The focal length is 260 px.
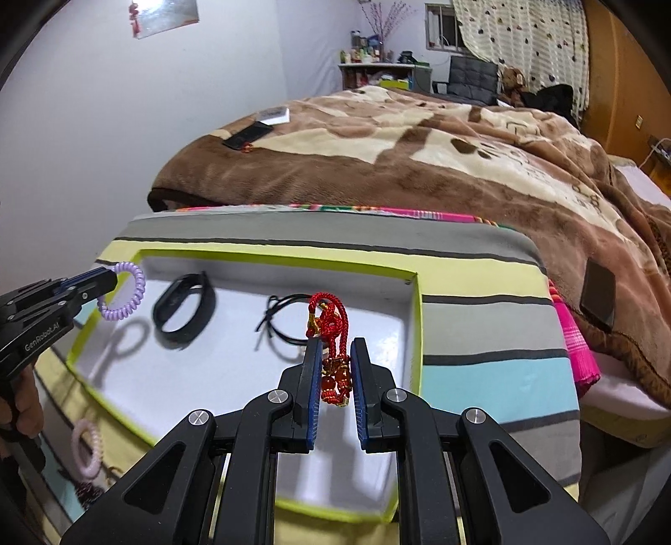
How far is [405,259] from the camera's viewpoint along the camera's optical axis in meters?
0.220

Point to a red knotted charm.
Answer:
(331, 335)

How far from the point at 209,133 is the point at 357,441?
0.914m

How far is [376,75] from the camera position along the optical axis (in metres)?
1.752

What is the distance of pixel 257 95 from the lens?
53.64 inches

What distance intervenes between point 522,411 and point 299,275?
187 millimetres

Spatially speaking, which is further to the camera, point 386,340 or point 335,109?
point 335,109

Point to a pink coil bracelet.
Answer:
[85, 449]

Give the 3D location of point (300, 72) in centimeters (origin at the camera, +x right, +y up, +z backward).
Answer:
(-25.9, 162.4, -150.8)

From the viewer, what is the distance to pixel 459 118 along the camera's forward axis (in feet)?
2.293

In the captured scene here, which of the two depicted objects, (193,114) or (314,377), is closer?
(314,377)

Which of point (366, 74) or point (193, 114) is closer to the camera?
point (193, 114)

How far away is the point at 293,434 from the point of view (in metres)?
0.065

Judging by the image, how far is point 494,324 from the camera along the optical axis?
165mm

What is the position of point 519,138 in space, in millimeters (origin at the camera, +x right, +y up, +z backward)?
(630, 484, -603)

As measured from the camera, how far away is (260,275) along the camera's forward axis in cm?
20.0

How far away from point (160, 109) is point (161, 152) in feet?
0.852

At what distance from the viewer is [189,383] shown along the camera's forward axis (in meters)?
0.154

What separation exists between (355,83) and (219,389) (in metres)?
2.613
